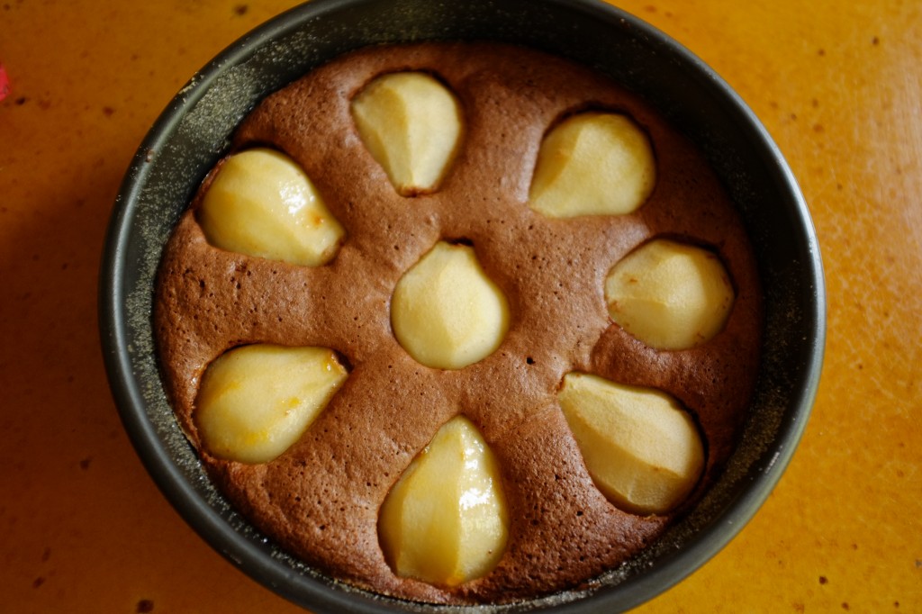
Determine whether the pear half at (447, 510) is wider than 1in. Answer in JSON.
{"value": true}
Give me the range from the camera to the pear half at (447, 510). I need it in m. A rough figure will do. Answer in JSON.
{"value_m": 0.48}
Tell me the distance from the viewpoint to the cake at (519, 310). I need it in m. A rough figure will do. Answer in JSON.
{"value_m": 0.50}
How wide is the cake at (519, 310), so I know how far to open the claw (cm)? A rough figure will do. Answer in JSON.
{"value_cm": 24}
